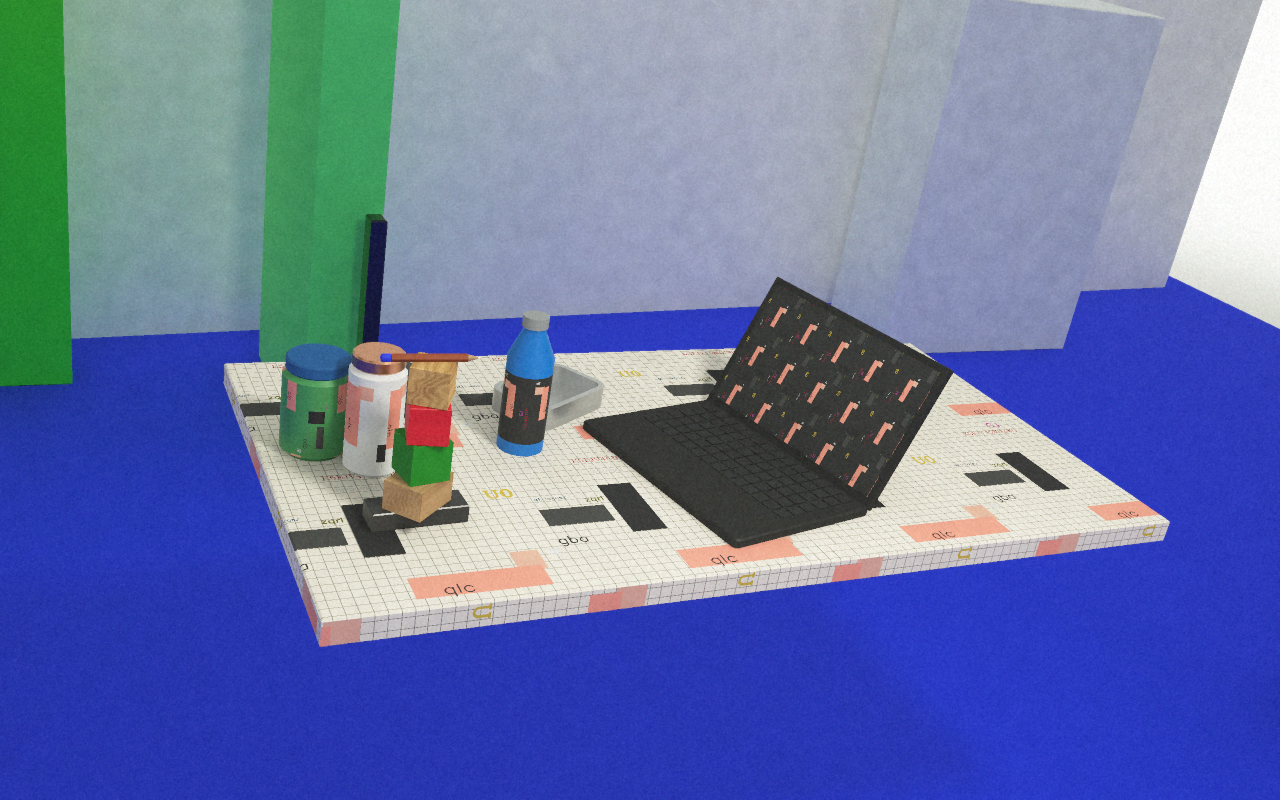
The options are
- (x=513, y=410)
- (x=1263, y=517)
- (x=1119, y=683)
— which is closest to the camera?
(x=513, y=410)

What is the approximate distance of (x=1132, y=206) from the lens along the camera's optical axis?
18.075ft

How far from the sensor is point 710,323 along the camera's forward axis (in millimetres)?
4500

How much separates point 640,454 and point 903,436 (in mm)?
304

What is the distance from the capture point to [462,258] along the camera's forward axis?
4069 millimetres

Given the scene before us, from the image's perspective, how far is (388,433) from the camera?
1.37 metres

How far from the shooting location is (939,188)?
13.981ft

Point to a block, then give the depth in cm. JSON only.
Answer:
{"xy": [427, 426], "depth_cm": 125.7}

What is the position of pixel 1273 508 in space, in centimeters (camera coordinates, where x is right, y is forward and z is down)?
(187.5, 382.3, 32.1)

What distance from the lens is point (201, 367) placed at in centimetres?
355.3

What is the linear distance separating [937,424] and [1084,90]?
298.9 cm

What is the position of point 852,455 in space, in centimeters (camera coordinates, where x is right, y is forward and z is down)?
(24.9, 151.5, 6.5)

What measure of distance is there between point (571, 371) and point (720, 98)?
9.199 ft

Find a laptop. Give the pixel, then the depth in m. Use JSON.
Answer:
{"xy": [785, 424], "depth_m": 1.593}

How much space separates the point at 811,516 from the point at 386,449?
18.59 inches

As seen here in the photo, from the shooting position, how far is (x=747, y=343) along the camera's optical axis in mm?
1672

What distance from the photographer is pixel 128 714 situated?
2258 millimetres

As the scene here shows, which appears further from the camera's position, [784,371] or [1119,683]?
[1119,683]

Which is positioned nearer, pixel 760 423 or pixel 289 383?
pixel 289 383
